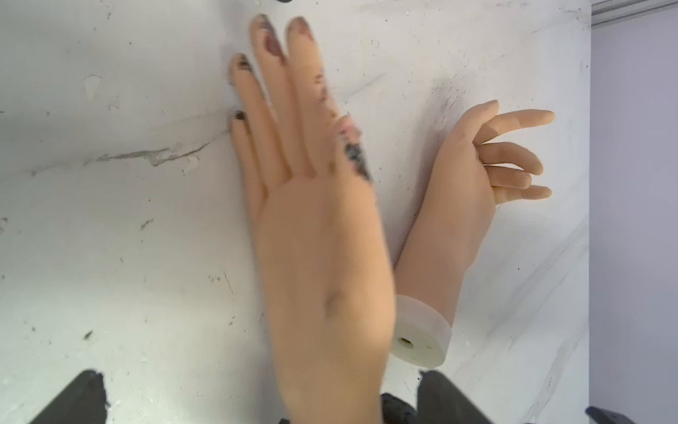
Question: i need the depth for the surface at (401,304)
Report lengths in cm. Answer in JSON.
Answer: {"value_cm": 27.2}

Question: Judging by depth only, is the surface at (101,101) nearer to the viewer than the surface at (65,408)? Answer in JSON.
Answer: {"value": false}

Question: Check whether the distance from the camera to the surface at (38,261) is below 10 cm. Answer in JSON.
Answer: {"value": false}

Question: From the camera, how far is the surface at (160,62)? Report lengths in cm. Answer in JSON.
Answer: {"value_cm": 17.1}

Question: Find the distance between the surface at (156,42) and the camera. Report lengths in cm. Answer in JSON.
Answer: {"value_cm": 16.9}

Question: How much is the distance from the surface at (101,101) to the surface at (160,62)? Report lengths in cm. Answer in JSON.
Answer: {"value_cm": 3.4}

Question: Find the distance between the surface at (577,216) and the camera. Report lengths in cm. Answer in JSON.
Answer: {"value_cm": 66.8}

